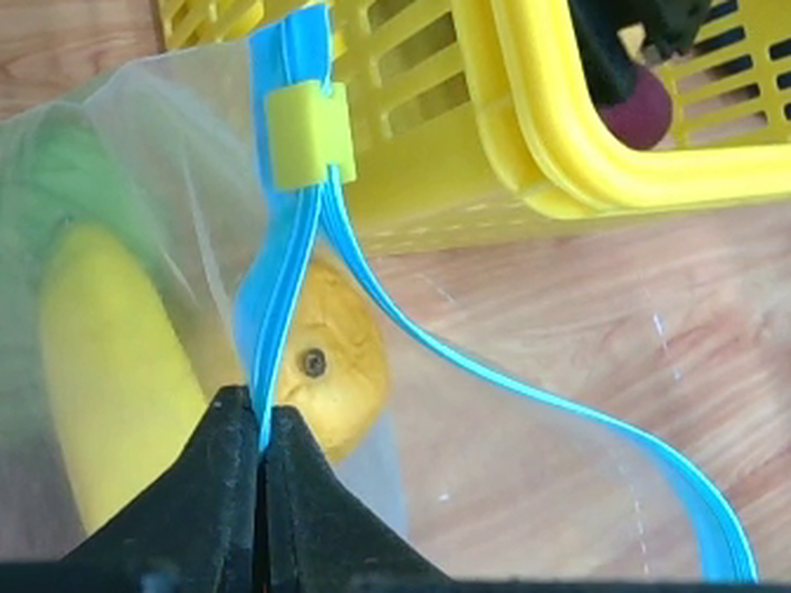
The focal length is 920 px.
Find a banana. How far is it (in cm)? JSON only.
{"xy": [125, 396], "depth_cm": 20.3}
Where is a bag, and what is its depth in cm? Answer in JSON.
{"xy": [57, 278], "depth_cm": 21.6}
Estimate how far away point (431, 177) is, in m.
0.238
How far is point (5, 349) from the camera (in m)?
0.223
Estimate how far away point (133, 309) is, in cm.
20.9
